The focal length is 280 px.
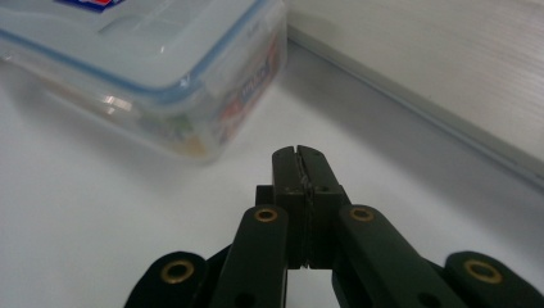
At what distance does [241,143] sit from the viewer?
180 mm

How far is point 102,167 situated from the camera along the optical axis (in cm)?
18.1

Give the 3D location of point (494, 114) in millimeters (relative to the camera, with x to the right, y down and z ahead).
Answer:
(124, -22, 154)

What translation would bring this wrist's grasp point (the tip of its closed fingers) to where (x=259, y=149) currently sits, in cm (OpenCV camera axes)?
(-1.6, -0.9, 6.4)

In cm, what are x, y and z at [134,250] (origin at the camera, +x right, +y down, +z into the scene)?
(-7.4, 5.3, 15.0)

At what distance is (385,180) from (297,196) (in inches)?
3.76

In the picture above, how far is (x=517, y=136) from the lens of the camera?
0.477 ft

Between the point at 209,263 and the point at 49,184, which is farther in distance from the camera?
the point at 49,184

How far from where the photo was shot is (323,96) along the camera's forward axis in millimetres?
194

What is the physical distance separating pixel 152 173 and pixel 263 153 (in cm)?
7.1

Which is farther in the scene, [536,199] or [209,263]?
[536,199]

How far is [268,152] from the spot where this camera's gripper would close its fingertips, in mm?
64

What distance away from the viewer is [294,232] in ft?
0.263

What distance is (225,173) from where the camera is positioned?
170 mm

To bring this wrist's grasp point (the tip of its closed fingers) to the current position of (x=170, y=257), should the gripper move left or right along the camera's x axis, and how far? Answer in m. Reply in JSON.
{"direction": "left", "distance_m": 0.030}

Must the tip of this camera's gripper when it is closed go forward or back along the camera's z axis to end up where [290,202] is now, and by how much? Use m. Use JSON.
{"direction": "back", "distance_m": 0.033}

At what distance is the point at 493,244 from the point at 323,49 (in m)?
0.155

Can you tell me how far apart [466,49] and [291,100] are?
4.74 inches

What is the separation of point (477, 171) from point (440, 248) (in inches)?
2.03

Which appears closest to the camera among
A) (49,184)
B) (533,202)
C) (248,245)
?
(248,245)

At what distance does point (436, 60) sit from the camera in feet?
0.593

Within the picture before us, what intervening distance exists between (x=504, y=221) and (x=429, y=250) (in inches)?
1.66

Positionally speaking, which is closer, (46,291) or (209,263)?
(209,263)

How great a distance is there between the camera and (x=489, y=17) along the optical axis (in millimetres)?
199

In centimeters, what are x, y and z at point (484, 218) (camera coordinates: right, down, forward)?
(10.7, 3.3, 14.0)

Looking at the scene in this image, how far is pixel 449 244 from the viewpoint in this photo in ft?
0.444

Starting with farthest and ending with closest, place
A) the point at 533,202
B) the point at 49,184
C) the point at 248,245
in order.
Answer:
the point at 49,184, the point at 533,202, the point at 248,245
